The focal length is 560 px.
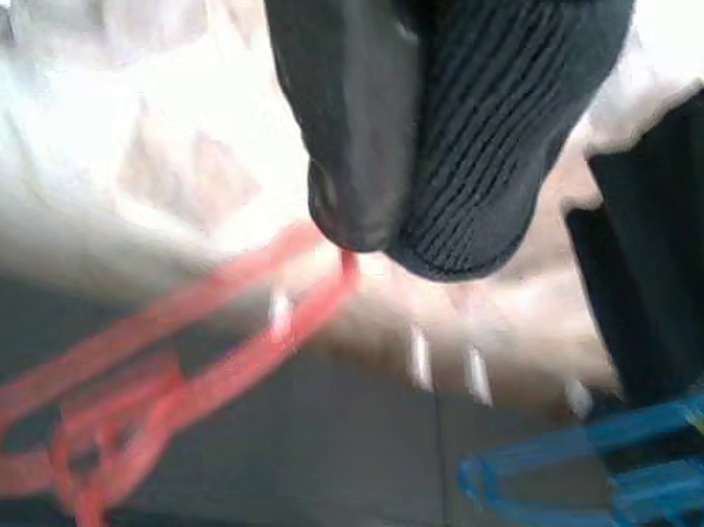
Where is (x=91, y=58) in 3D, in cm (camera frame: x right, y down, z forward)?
(-43.2, -34.0, 95.6)

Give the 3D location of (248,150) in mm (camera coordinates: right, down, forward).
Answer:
(-199, -217, 1094)

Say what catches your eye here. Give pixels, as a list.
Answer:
- knit [498, 123]

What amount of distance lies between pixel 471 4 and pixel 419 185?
2.6 cm

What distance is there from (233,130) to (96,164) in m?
0.298

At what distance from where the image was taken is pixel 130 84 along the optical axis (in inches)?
39.01

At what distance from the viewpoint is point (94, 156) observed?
111.5 centimetres

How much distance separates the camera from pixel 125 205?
1.225 metres

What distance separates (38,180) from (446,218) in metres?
1.280

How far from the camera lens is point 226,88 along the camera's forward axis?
0.989 metres

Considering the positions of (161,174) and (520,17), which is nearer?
(520,17)

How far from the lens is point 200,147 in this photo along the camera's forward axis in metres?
1.091

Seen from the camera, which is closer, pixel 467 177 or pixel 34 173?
pixel 467 177

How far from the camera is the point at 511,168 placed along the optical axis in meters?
0.070

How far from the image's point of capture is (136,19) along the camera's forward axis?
90.3 centimetres

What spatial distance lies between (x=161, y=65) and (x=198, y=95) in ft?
0.247

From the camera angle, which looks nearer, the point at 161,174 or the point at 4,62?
the point at 4,62

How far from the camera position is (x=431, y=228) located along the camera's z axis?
0.262 ft
